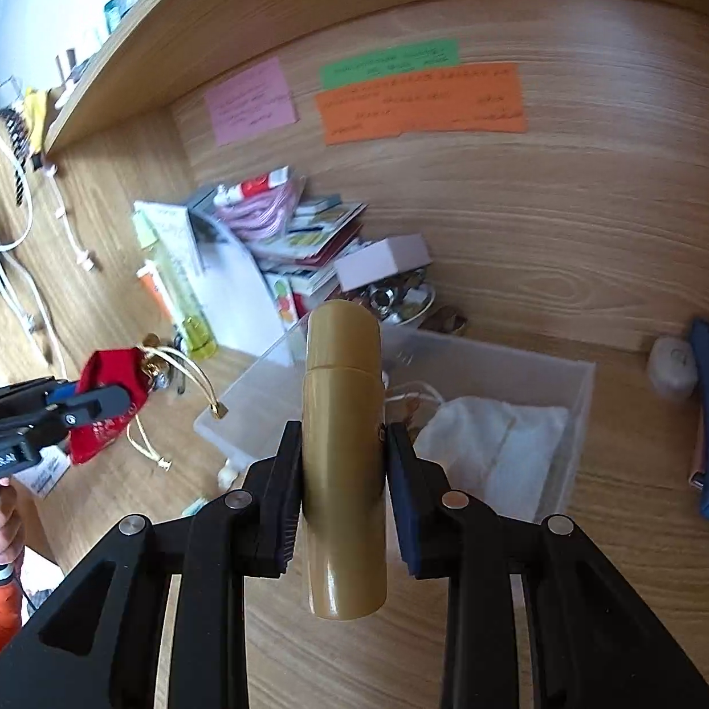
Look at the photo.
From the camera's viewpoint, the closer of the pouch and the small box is the pouch.
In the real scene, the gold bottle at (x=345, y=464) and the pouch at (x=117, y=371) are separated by 122 mm, point to point.
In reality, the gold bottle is 25 mm wide.
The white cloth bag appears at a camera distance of 212 mm.
